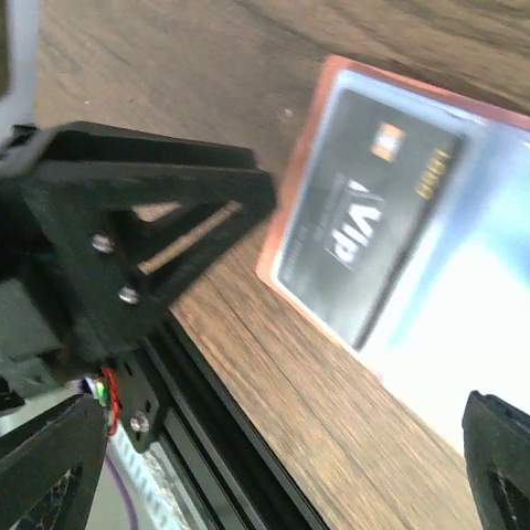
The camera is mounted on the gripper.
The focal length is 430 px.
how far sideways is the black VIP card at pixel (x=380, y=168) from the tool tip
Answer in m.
0.034 metres right
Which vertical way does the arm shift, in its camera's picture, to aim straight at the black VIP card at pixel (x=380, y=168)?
up
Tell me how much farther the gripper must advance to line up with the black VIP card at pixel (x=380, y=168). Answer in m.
approximately 0.079 metres
